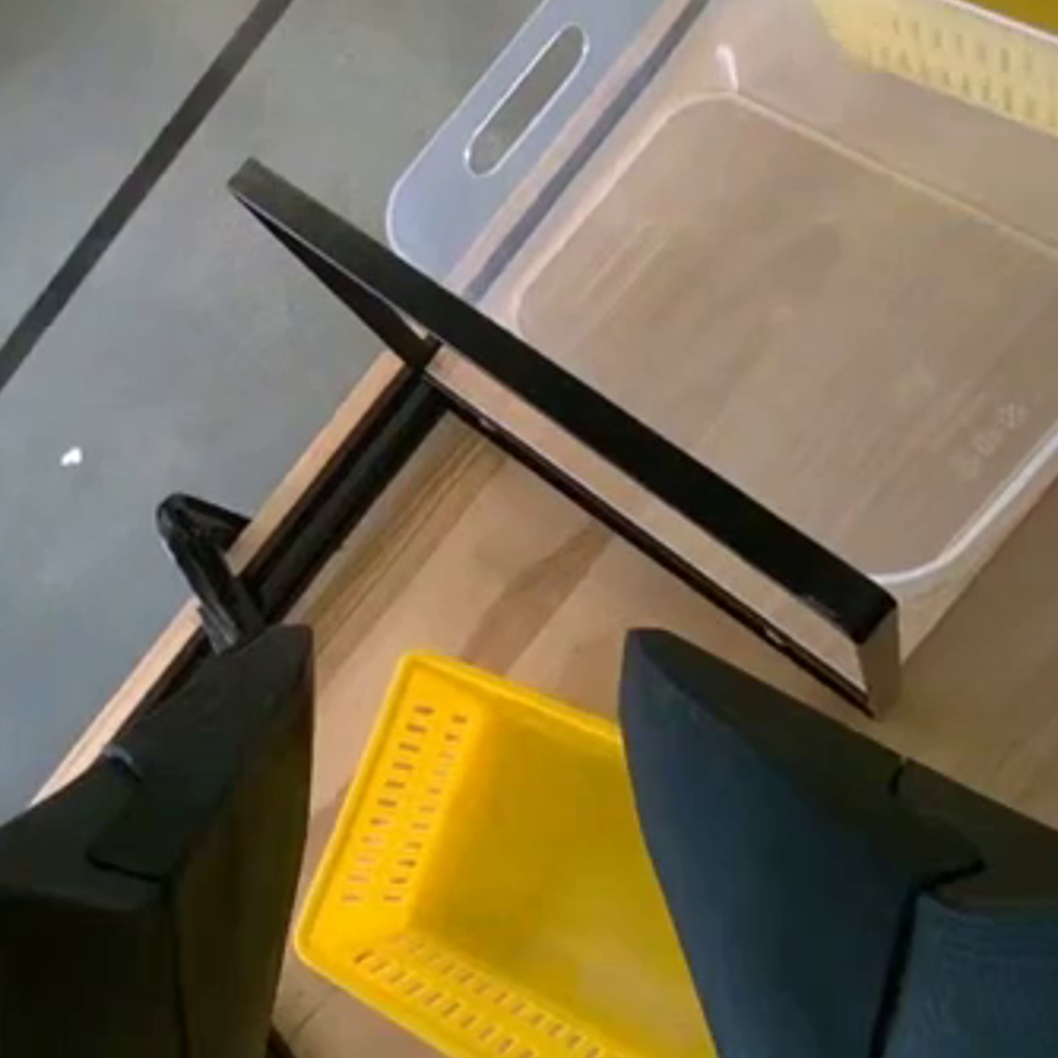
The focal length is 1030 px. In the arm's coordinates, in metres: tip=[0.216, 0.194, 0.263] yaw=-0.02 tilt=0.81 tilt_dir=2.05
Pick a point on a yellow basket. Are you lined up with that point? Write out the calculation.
Yellow basket: pixel (489, 923)
Where the gripper would land, going straight down: (806, 807)
Gap right in the image ~ -0.117 m
Gap up in the image ~ -0.038 m
Image right, in the arm's axes = (cos(yaw), sin(yaw)) = (cos(-0.02), sin(-0.02)) = (1.000, -0.020)
Image up, in the arm's axes = (-sin(yaw), cos(yaw)) = (0.020, 1.000)
Move = gap right * image right + gap up * image up = -0.117 * (1.000, -0.020) + (-0.038) * (0.020, 1.000) = (-0.118, -0.036) m
New position = tip + move = (0.216, 0.194) + (-0.118, -0.036) = (0.098, 0.158) m
Distance to move = sqrt((-0.118)**2 + (-0.036)**2) = 0.123 m
Lined up (within 0.02 m)? 0.123 >= 0.02, so no
